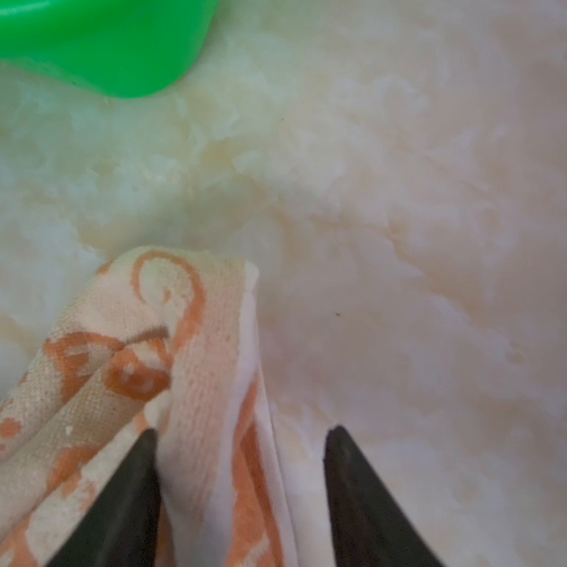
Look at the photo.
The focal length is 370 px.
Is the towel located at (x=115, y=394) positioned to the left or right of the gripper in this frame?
Left
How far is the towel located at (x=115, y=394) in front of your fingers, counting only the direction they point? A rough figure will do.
About 2 centimetres
